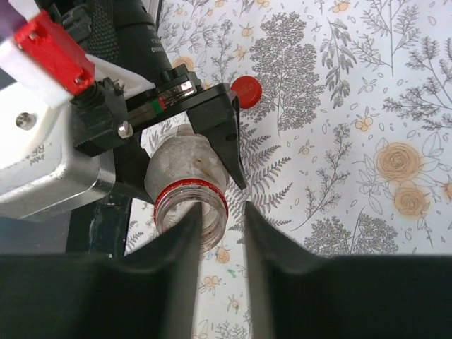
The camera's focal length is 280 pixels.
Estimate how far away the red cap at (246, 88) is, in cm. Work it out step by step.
Actual size ≈ 4.0 cm
Edge pixels: (241, 76), (254, 104)
Size in pixels = √((254 - 241)² + (104 - 76)²) = 31 px
Depth = focal length · actual size / size in pixels = 280 · 4.0 / 31 = 36.1 cm
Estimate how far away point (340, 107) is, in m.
0.309
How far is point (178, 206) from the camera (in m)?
0.149
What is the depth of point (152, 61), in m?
0.154
